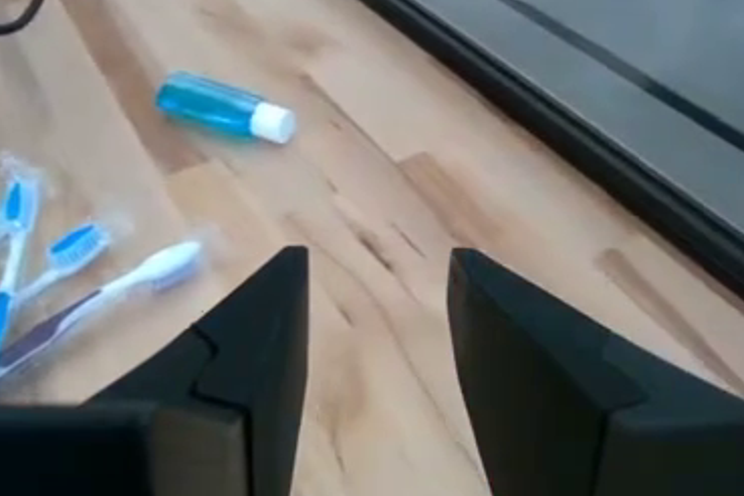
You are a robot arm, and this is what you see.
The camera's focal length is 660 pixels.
Q1. i need the depth for the white cap at 273,124
Answer in a sentence.
A1. The white cap at 273,124 has a depth from the camera of 409 mm.

Q2. Which way to the white cap at 273,124 from the tool tip, left or right? Answer in a sentence.
A2. With respect to the fingers, the white cap at 273,124 is located on the left.

